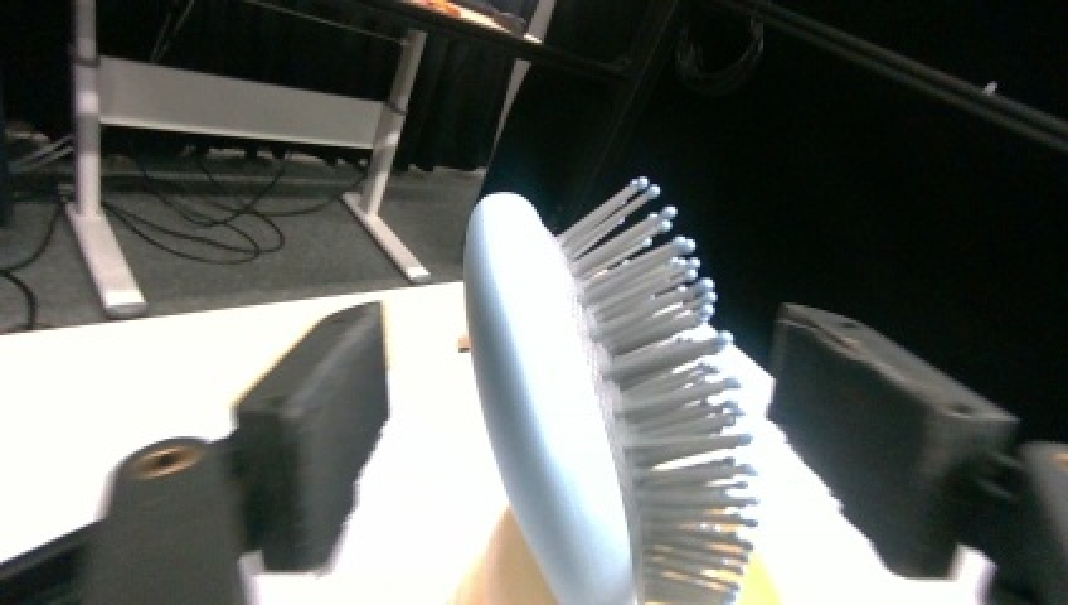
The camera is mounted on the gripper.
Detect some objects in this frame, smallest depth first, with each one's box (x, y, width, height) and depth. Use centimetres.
black cable: [0, 199, 65, 134]; 109.7 cm
gray metal desk: [68, 0, 363, 318]; 119.9 cm
black cable: [675, 5, 91, 91]; 133.7 cm

